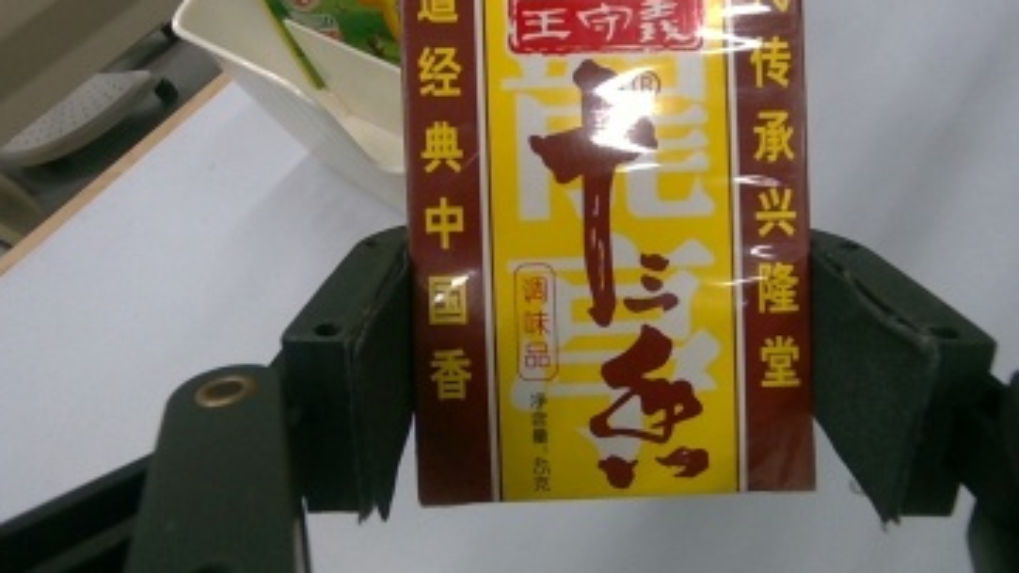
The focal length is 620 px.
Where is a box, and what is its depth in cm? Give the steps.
Pixel: (602, 49)
Edge pixels: (410, 201), (805, 187)
Size in the image = √((805 − 410)² + (201 − 187)²) = 395 px
Real size ≈ 5.2 cm
Depth = focal length × real size ÷ size in the image = 620 × 5.2 ÷ 395 = 8.2 cm
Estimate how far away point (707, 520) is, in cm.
17.4
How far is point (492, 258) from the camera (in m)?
0.081
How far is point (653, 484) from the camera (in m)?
0.083
